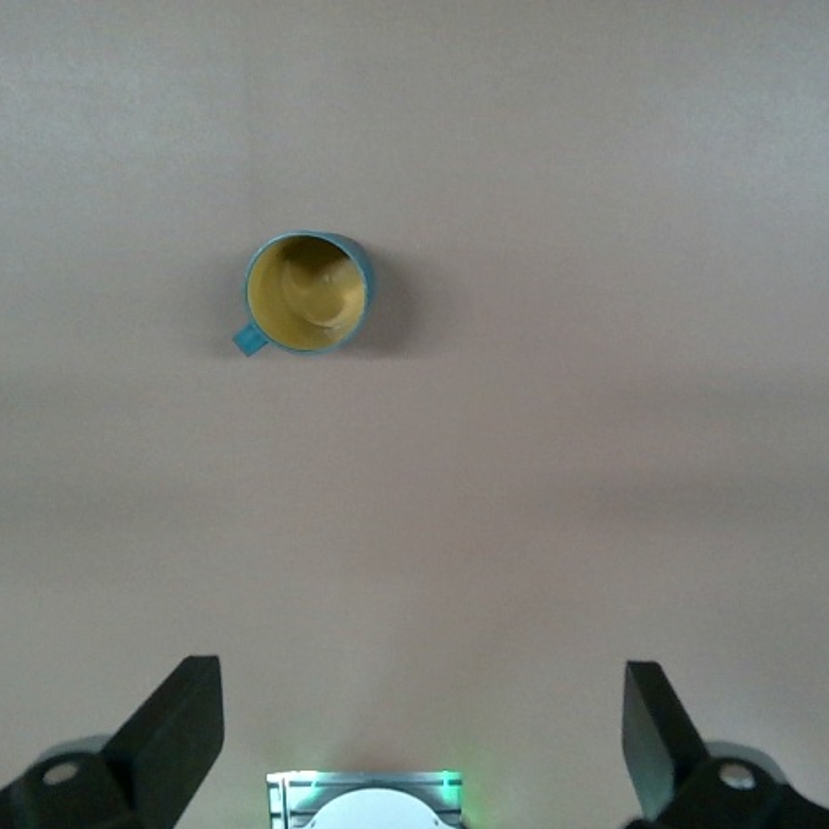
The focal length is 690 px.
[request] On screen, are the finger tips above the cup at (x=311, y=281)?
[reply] no
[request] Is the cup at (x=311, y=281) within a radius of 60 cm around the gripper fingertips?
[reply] yes
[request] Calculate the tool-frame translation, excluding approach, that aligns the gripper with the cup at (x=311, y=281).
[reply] left: 11.5 cm, up: 13.0 cm
